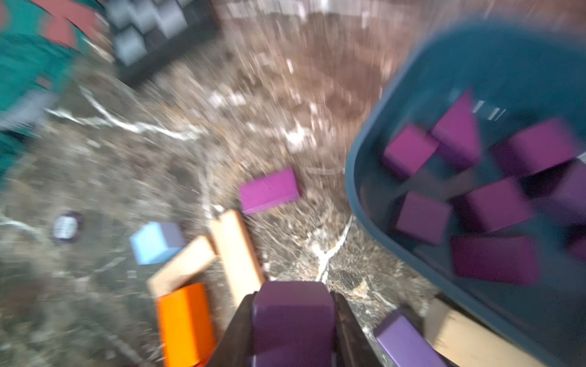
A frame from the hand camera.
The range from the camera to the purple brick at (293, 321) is 0.079 meters.
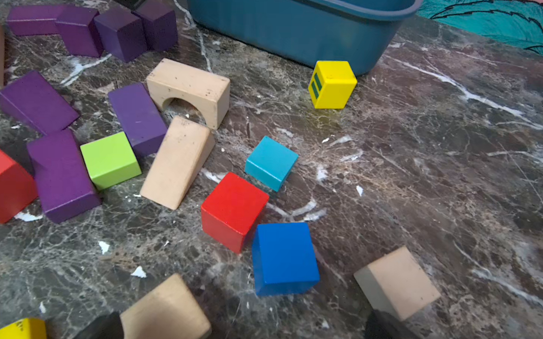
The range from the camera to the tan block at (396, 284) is 0.146 meters.
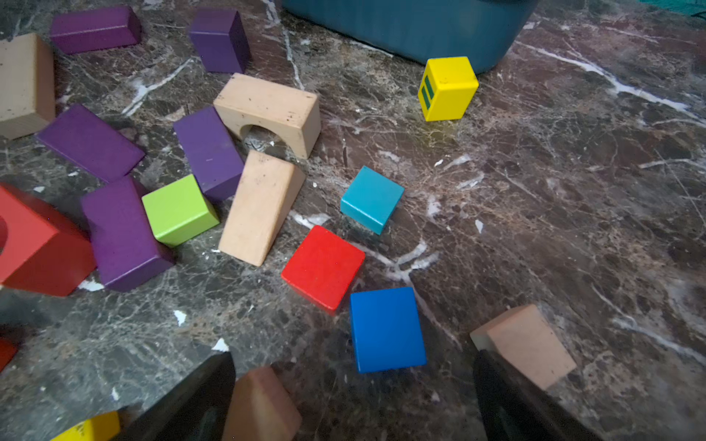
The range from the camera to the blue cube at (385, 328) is 0.106 meters.
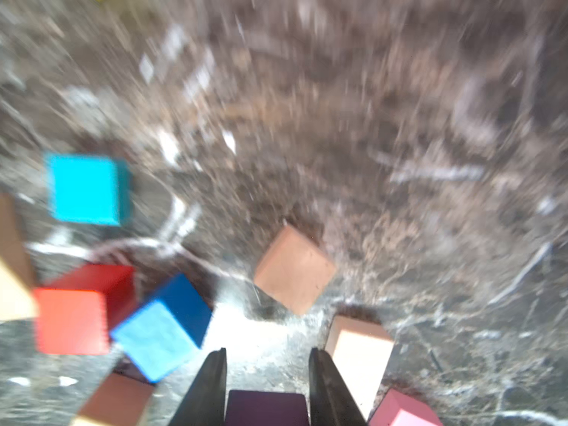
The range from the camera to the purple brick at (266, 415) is 0.076 meters.
